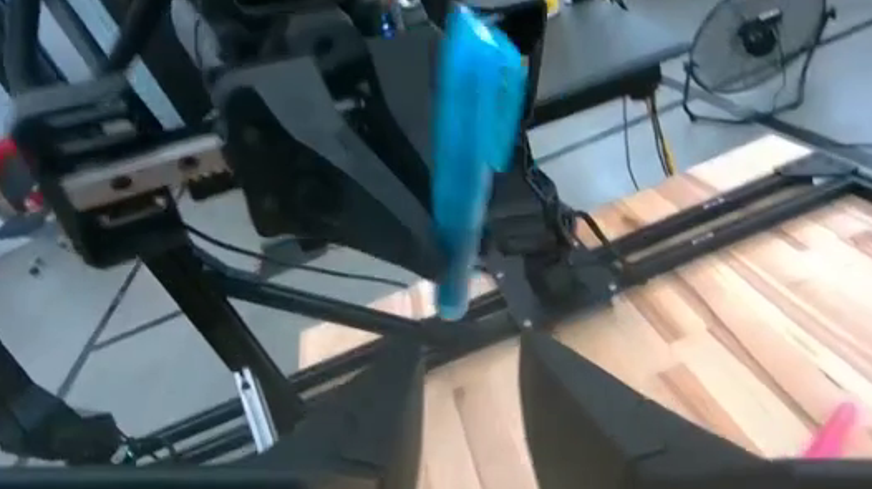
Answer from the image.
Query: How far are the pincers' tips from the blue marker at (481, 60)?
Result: Approx. 2.3 inches
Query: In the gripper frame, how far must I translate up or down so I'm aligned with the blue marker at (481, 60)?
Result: 2.2 inches up
